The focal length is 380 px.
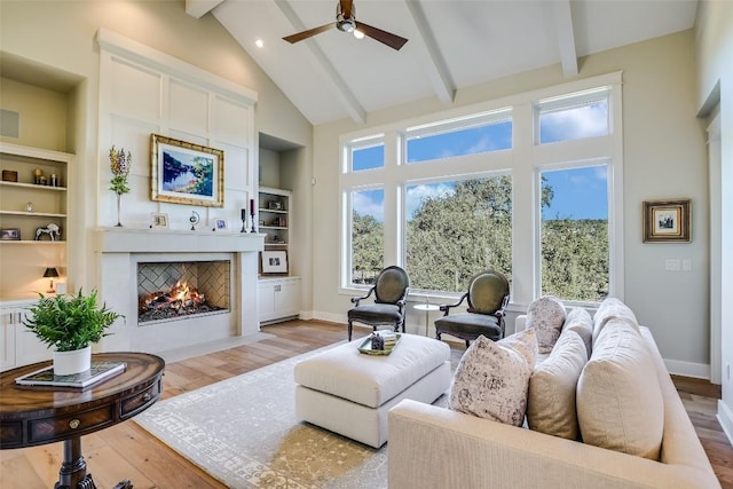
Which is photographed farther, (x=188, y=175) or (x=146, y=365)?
(x=188, y=175)

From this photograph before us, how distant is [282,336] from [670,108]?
530 cm

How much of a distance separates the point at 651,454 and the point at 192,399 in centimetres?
311

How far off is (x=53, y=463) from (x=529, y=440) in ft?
8.87

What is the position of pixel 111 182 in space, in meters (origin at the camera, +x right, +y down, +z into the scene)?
(-2.81, -0.68, 4.19)

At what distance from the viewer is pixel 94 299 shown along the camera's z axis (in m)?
1.90

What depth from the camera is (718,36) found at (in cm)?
292

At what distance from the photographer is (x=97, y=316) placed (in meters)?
1.87

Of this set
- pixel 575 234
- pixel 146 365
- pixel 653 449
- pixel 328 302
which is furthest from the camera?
pixel 328 302

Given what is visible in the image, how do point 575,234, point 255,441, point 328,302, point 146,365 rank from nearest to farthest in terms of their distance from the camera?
point 146,365 → point 255,441 → point 575,234 → point 328,302

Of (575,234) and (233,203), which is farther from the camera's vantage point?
(233,203)

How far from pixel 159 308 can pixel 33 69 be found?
2912 mm

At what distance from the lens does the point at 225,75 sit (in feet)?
17.7

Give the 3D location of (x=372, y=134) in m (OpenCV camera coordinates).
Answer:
(0.10, -1.73, 5.97)

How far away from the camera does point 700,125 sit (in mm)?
3693

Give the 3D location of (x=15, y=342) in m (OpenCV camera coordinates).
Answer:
(-3.48, 0.98, 3.76)

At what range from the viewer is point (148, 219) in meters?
4.57

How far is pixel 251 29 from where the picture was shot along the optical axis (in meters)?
5.33

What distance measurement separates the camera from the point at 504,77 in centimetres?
480

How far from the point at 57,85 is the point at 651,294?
22.4 ft

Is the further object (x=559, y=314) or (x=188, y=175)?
(x=188, y=175)

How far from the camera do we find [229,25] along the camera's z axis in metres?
5.39

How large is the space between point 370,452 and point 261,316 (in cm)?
407
